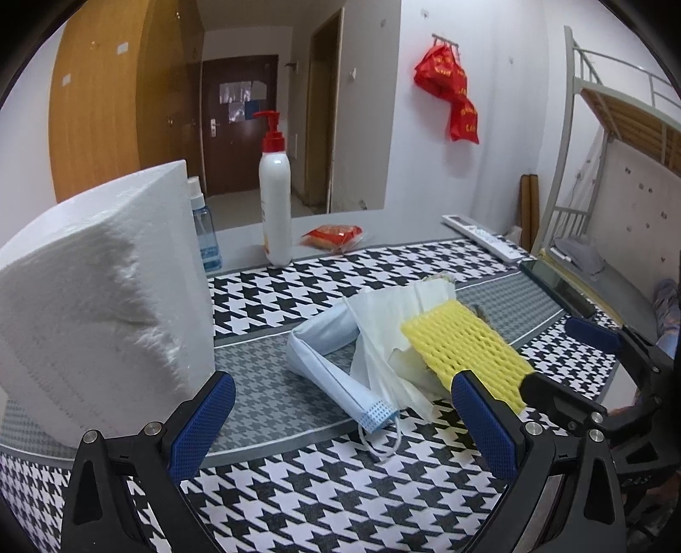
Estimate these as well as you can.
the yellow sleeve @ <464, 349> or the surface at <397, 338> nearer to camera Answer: The yellow sleeve @ <464, 349>.
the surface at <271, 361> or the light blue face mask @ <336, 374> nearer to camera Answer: The light blue face mask @ <336, 374>.
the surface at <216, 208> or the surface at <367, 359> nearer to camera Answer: The surface at <367, 359>.
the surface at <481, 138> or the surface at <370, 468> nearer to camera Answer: The surface at <370, 468>.
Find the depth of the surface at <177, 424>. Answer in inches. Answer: About 2.6 inches from the camera.
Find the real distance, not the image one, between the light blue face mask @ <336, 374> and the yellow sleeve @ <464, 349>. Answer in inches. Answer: About 3.9 inches.
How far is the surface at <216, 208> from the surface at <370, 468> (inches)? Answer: They're about 127.5 inches apart.
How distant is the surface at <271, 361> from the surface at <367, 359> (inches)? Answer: Around 3.3 inches.
